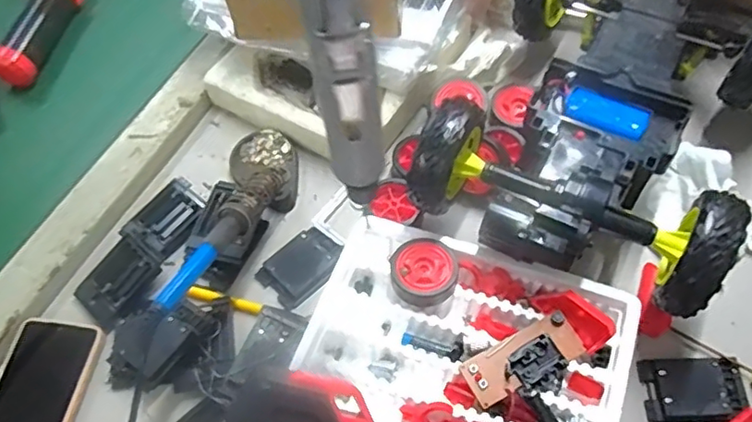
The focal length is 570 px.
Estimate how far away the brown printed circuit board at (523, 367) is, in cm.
45.5
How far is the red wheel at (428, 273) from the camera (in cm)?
48.9
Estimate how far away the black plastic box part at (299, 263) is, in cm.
53.9
